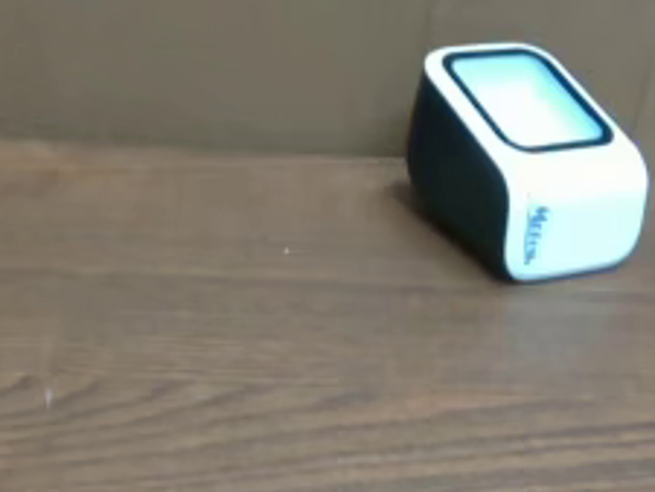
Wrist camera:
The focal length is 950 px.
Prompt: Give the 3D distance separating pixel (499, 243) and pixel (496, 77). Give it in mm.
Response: 94 millimetres

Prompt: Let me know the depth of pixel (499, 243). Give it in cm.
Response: 49.8 centimetres

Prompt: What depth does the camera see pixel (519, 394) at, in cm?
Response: 41.5 centimetres

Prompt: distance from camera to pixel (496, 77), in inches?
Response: 20.9 inches

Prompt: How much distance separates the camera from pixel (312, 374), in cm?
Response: 40.7 centimetres

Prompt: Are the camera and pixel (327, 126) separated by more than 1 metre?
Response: No

